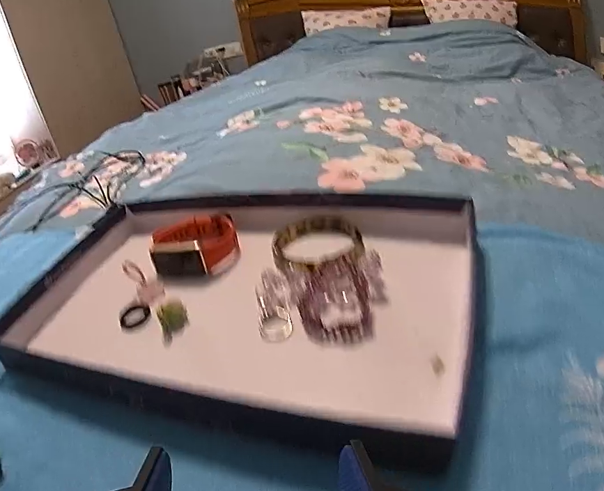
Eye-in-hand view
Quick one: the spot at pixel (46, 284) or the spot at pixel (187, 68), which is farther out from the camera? the spot at pixel (187, 68)
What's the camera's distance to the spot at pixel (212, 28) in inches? 93.2 in
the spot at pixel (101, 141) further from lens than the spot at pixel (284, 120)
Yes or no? yes
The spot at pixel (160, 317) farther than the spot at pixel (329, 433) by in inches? 3.8 in
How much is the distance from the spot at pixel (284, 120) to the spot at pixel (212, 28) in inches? 80.6 in
